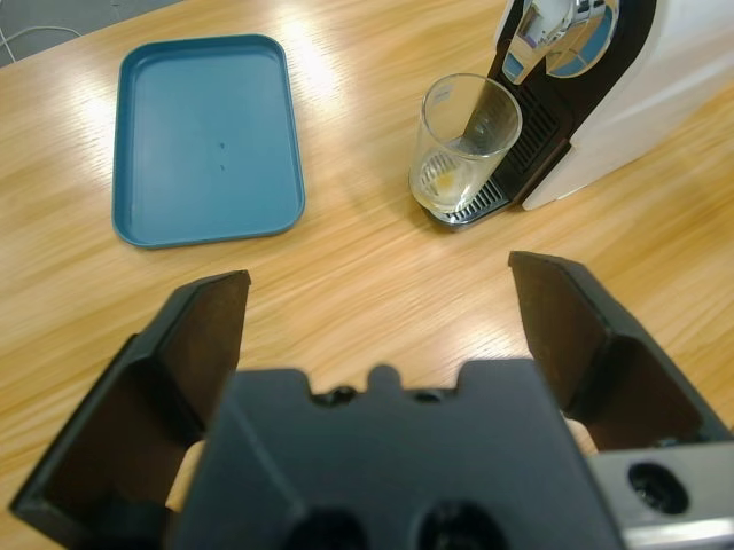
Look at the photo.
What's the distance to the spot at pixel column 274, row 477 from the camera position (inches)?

1.7

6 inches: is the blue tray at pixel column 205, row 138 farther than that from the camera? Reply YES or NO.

YES

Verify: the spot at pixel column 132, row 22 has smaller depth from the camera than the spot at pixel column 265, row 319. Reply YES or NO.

NO

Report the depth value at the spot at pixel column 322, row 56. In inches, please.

14.7

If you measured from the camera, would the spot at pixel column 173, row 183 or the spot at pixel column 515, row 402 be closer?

spot at pixel column 515, row 402

